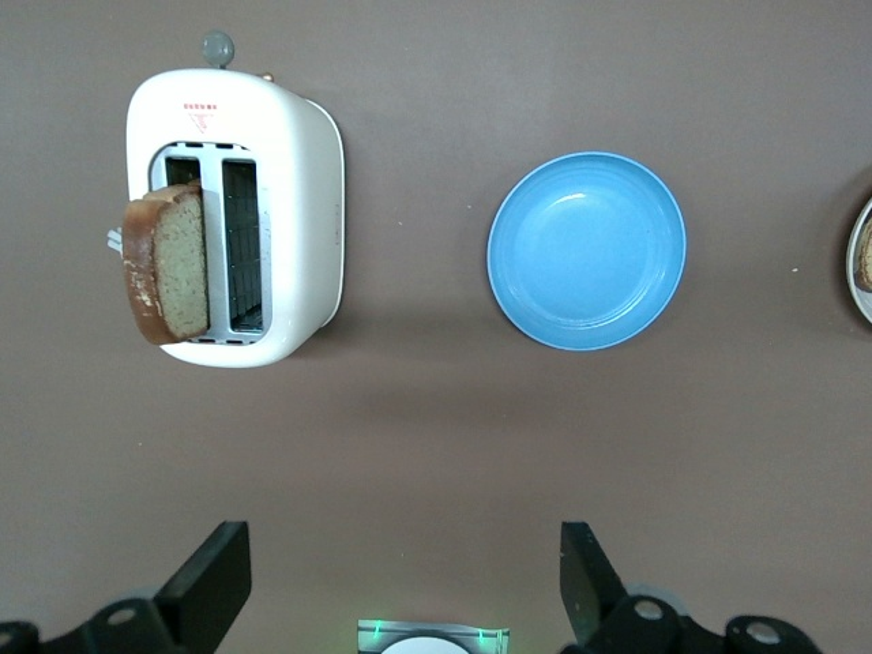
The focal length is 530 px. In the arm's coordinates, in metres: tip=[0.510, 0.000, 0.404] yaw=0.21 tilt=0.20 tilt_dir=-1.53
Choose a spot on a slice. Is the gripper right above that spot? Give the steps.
Slice: pixel (161, 232)
Where the gripper would land: (443, 281)
Gap right in the picture ≈ -0.173 m
Gap up in the picture ≈ 0.077 m
Picture right, in the arm's axes = (cos(yaw), sin(yaw)) = (cos(0.21), sin(0.21)) = (0.978, 0.208)
Picture up, in the arm's axes = (-sin(yaw), cos(yaw)) = (-0.208, 0.978)
Move = gap right · picture right + gap up · picture up = -0.173 · (0.978, 0.208) + 0.077 · (-0.208, 0.978) = (-0.185, 0.039) m
Goal = tip + move = (0.510, 0.000) + (-0.185, 0.039) = (0.325, 0.039) m
Distance to move = √((-0.185)² + 0.039²) = 0.189 m
Lined up (within 0.02 m)? 0.189 ≥ 0.02, so no
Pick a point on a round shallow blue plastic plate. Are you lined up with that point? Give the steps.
Round shallow blue plastic plate: pixel (589, 241)
Where the gripper would land: (443, 281)
Gap right in the picture ≈ 0.151 m
Gap up in the picture ≈ 0.040 m
Picture right, in the arm's axes = (cos(yaw), sin(yaw)) = (cos(0.21), sin(0.21)) = (0.978, 0.208)
Picture up, in the arm's axes = (-sin(yaw), cos(yaw)) = (-0.208, 0.978)
Move = gap right · picture right + gap up · picture up = 0.151 · (0.978, 0.208) + 0.040 · (-0.208, 0.978) = (0.139, 0.071) m
Goal = tip + move = (0.510, 0.000) + (0.139, 0.071) = (0.649, 0.071) m
Distance to move = √(0.139² + 0.071²) = 0.156 m
Lined up (within 0.02 m)? 0.156 ≥ 0.02, so no
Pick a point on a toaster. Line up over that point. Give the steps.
Toaster: pixel (262, 149)
Where the gripper would land: (443, 281)
Gap right in the picture ≈ -0.123 m
Gap up in the picture ≈ 0.128 m
Picture right, in the arm's axes = (cos(yaw), sin(yaw)) = (cos(0.21), sin(0.21)) = (0.978, 0.208)
Picture up, in the arm's axes = (-sin(yaw), cos(yaw)) = (-0.208, 0.978)
Move = gap right · picture right + gap up · picture up = -0.123 · (0.978, 0.208) + 0.128 · (-0.208, 0.978) = (-0.147, 0.100) m
Goal = tip + move = (0.510, 0.000) + (-0.147, 0.100) = (0.363, 0.100) m
Distance to move = √((-0.147)² + 0.100²) = 0.178 m
Lined up already (within 0.02 m)? 0.178 ≥ 0.02, so no
